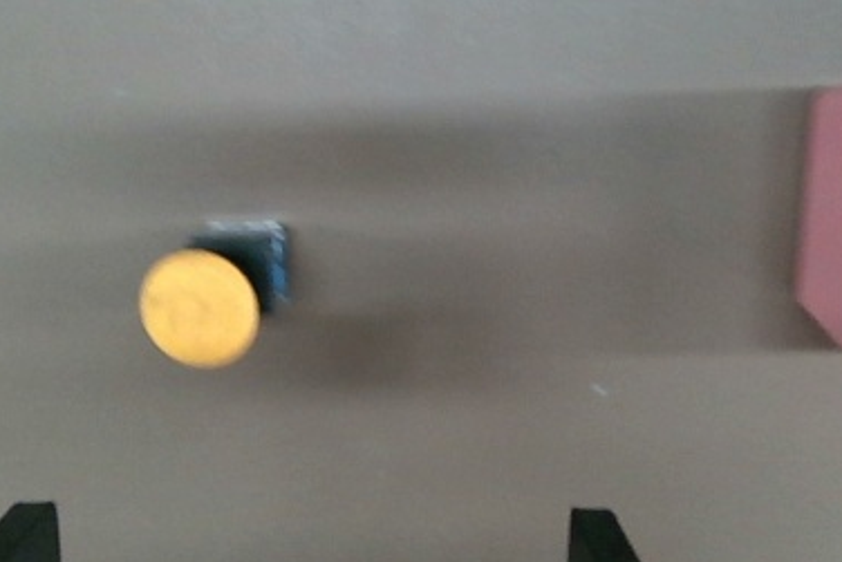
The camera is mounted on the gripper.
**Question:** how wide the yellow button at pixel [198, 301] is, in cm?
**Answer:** About 3.9 centimeters

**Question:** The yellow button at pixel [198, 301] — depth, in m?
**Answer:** About 0.289 meters

